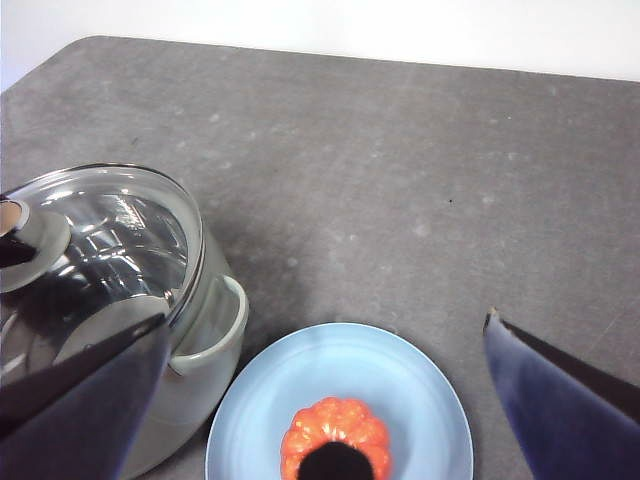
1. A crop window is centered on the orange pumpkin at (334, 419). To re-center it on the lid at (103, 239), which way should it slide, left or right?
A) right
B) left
B
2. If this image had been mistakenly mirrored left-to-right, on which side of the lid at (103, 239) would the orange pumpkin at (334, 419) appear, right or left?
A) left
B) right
A
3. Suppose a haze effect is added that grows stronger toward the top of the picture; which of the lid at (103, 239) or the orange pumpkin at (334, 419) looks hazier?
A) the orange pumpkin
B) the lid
B
